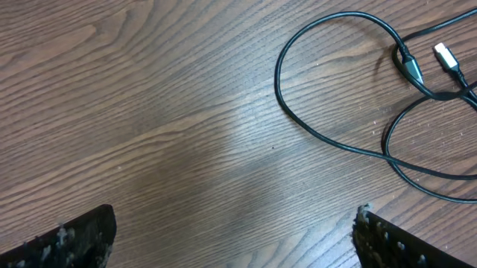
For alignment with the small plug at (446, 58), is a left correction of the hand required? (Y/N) N
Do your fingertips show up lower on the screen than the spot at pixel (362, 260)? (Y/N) N.
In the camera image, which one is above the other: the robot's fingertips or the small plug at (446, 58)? In the camera image, the small plug at (446, 58) is above the robot's fingertips.
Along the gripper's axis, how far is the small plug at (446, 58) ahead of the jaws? About 19.1 centimeters along the axis.
